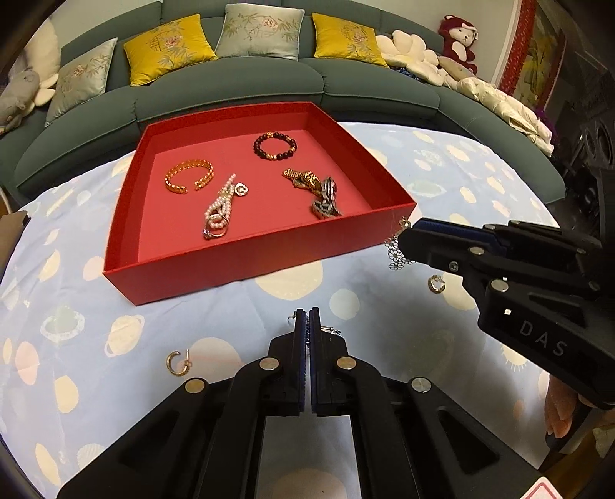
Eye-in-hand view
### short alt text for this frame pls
Gripper over jewelry on a table

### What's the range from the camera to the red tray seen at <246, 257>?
15.5 centimetres

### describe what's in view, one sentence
Black gripper jaws reach over a light blue patterned tablecloth with a red tray of jewelry and a few loose pieces, while another black gripper labelled DAS comes in from the right and a green sofa with cushions and plush toys sits behind.

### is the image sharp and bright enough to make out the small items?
Yes, the scene is evenly lit and mostly sharp, so the small items are easy to make out.

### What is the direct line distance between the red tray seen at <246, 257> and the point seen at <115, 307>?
12.6 centimetres

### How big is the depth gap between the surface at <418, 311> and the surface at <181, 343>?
3.8 centimetres

